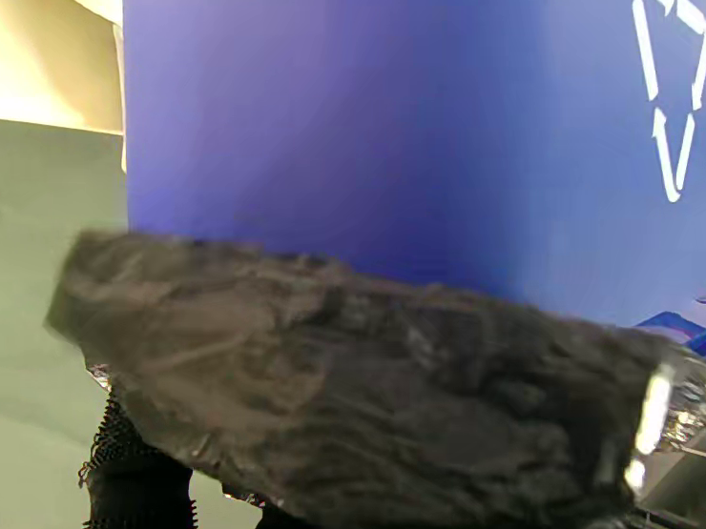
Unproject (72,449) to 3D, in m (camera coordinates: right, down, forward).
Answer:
(-0.267, 0.178, 0.518)

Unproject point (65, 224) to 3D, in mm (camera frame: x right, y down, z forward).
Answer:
(-267, -36, 519)

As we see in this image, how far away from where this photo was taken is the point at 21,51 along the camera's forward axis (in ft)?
1.646

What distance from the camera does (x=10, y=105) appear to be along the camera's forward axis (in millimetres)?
492

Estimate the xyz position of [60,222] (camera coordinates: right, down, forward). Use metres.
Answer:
(-0.270, -0.038, 0.517)

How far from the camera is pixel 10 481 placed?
19.07 inches

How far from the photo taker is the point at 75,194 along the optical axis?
1.730ft

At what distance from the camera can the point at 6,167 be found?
1.612 ft

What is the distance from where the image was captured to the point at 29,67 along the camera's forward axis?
505 mm

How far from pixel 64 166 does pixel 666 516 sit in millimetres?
4655

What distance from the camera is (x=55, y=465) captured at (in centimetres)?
50.7

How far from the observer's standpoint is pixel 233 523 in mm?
606

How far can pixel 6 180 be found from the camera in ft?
1.611
